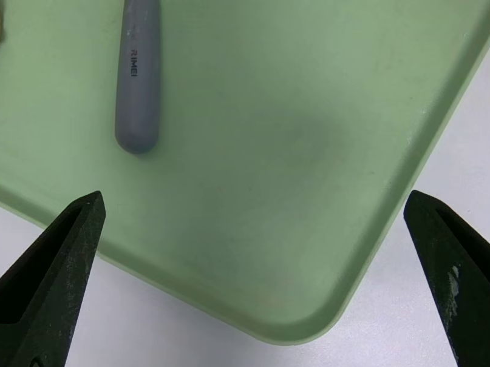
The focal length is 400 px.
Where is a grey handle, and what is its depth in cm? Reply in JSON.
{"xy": [136, 132], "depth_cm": 20.5}
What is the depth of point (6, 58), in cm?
22.9
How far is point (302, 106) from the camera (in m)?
0.22
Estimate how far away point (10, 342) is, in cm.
6.7
